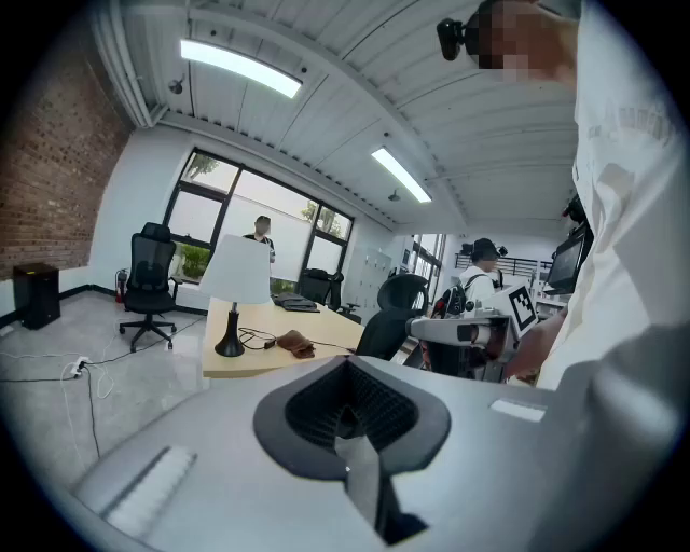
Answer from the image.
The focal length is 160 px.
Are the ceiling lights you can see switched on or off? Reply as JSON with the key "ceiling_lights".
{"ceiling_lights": "on"}
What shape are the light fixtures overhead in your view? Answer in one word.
Rectangular
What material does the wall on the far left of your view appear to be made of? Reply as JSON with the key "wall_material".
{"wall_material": "brick"}
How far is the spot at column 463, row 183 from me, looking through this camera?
It's roughly 1.97 meters from the lens.
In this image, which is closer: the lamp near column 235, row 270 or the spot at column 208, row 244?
The lamp near column 235, row 270 is the nearer one.
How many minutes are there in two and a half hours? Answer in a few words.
150 minutes
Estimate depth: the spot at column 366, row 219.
3.74 meters.
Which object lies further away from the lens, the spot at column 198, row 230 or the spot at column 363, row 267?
The spot at column 363, row 267 is deeper.
